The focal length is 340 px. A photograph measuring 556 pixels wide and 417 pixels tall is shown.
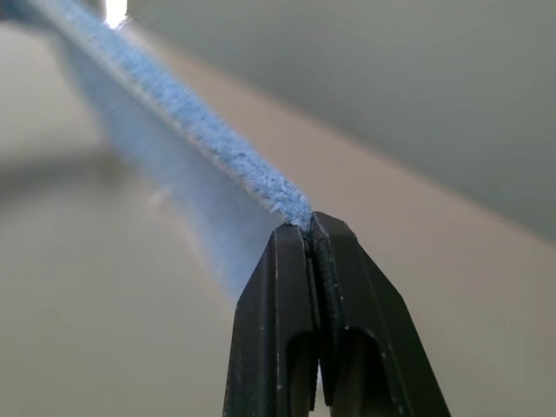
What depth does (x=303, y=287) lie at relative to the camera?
66mm

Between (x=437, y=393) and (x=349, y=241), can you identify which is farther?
(x=349, y=241)

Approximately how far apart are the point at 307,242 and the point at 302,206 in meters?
0.01

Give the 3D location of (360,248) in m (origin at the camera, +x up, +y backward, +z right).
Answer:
(-0.009, -0.075, 0.019)

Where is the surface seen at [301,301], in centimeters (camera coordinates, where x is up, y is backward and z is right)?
(-1.7, -6.3, 0.5)

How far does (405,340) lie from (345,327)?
0.01 m

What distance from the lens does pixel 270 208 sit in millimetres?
103

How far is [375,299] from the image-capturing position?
0.06 meters

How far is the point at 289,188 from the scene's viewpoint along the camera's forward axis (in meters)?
0.10

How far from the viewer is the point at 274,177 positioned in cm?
10.7

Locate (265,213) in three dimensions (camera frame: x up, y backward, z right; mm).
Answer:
(-2, -109, -3)

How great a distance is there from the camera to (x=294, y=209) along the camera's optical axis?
9.5 centimetres

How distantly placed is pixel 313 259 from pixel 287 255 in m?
0.01

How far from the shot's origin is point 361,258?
72 millimetres

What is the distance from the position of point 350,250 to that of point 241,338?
29mm

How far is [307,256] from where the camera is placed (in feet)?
0.27

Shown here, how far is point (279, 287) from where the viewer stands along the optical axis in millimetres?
65
